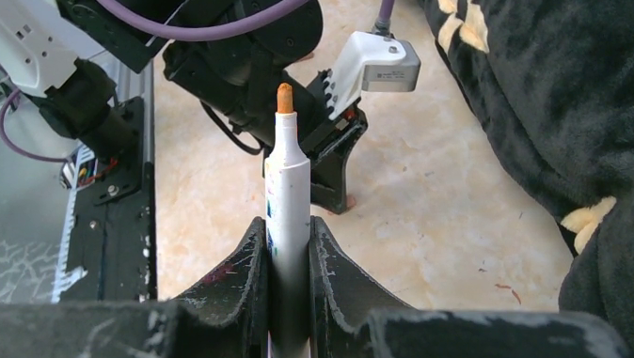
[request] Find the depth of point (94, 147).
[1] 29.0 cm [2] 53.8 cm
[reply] [2]
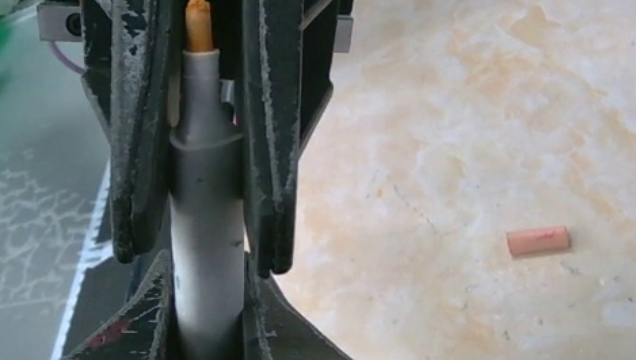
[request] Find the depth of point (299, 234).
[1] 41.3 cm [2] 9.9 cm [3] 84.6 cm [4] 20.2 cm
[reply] [1]
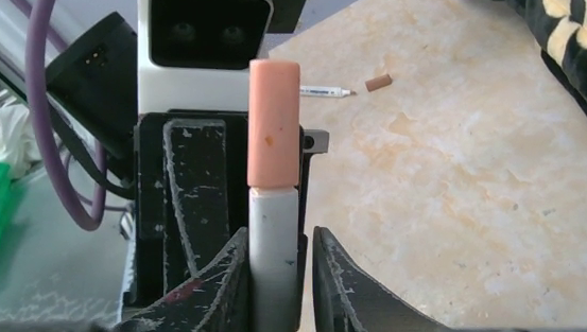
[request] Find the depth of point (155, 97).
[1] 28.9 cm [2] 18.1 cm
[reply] [2]
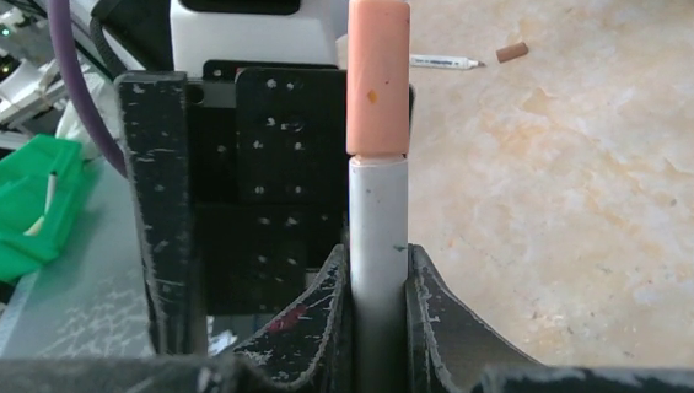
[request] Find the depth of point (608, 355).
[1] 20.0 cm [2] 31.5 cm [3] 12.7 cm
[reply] [2]
